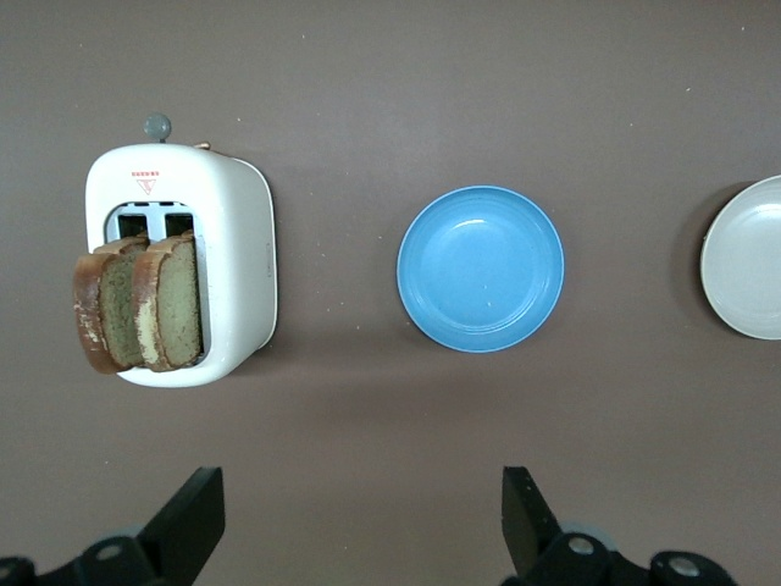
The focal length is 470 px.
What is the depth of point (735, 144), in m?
0.56
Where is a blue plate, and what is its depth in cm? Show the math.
Pixel: (481, 255)
Edges: (397, 269), (563, 269)
Size in the image = 563 - 397 = 166 px
Real size ≈ 19.8 cm
Distance from the camera = focal length * real size / size in the image = 470 * 19.8 / 166 = 56.1 cm
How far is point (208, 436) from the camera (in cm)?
61.7
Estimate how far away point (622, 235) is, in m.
0.58
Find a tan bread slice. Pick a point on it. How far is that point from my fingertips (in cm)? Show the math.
Where the fingertips would meet: at (364, 477), depth ≈ 16.4 cm
Tan bread slice: at (104, 271), depth ≈ 36.0 cm
Ahead = object depth - fingertip depth = 36.0 - 16.4 = 19.6 cm
Right of the fingertips ≈ -21.2 cm
Down from the fingertips ≈ -8.3 cm
Total distance = sqrt(ahead^2 + right^2 + down^2) = sqrt(19.6^2 + (-21.2)^2 + (-8.3)^2) = 30.0 cm
